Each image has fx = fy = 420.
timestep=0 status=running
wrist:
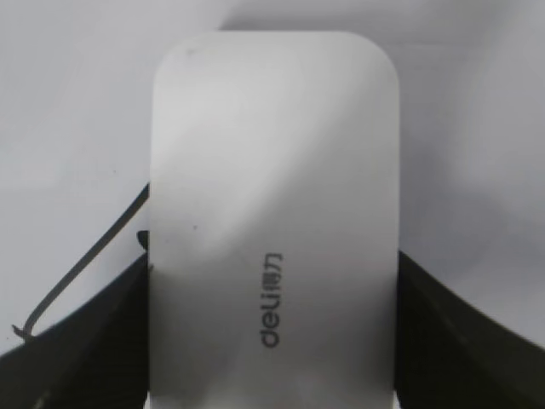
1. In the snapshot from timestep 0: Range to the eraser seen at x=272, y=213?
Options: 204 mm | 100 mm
100 mm
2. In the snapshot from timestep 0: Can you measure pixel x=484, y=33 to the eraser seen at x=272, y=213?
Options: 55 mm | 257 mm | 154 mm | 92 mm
92 mm
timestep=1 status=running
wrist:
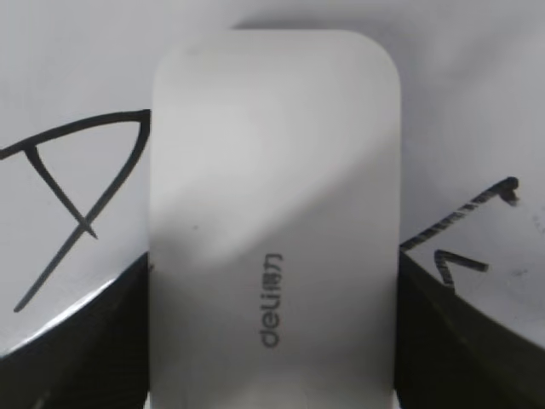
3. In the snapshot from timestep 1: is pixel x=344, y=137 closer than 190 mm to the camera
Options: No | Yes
Yes
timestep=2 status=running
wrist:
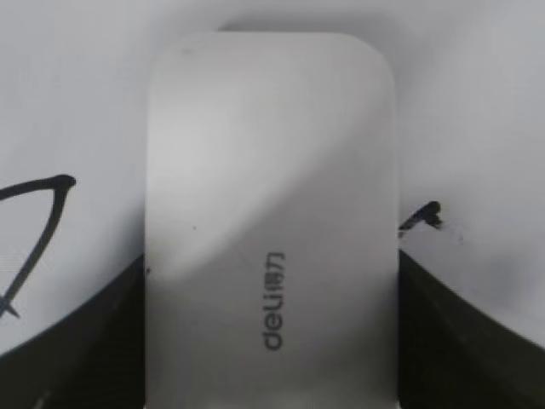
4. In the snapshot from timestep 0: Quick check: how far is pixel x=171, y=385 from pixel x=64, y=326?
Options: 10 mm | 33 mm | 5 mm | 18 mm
33 mm
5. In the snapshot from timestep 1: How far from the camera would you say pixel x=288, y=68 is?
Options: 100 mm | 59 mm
100 mm
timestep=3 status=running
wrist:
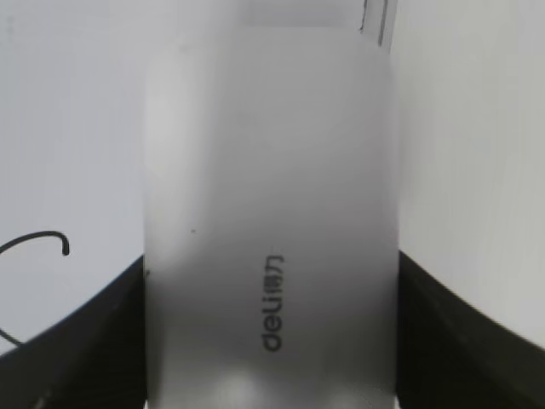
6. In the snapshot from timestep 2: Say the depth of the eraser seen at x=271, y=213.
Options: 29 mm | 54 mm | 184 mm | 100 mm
100 mm
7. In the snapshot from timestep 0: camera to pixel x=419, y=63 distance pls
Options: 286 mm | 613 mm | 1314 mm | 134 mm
134 mm
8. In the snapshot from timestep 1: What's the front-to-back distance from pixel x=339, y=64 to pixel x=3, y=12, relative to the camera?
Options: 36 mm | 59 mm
36 mm
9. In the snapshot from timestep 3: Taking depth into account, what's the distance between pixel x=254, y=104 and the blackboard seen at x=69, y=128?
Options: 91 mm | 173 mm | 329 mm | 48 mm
173 mm
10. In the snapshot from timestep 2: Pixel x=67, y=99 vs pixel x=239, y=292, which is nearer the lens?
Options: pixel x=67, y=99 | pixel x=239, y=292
pixel x=239, y=292
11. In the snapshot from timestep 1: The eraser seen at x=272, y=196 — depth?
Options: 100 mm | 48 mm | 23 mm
100 mm
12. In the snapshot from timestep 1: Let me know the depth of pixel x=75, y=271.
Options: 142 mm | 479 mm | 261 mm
142 mm
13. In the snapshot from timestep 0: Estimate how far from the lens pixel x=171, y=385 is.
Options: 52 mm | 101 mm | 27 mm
101 mm
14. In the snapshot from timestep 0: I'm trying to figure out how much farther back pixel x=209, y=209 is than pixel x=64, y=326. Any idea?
21 mm.
